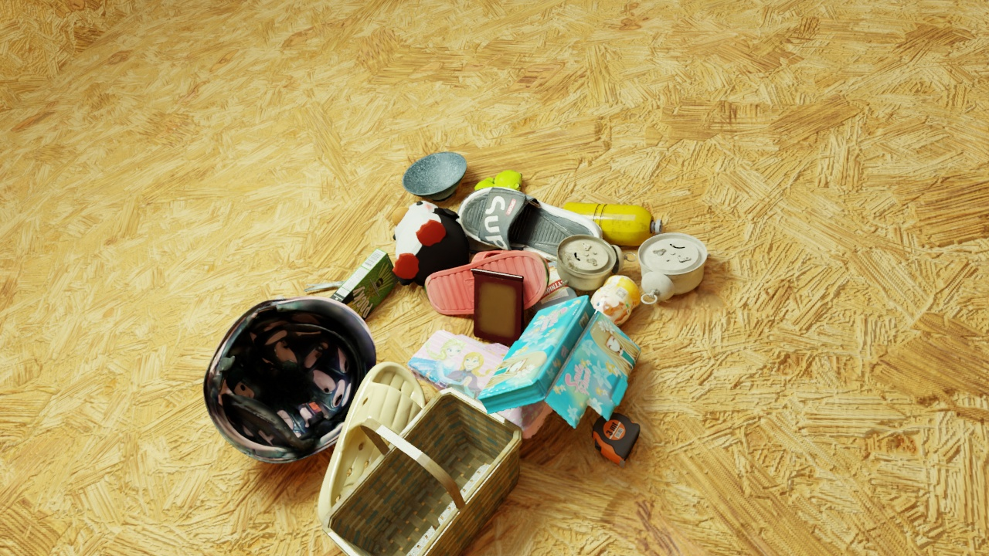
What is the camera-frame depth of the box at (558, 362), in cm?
94.2
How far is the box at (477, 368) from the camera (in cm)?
103.0
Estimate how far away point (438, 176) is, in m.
1.41
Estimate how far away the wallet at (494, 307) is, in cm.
111.6
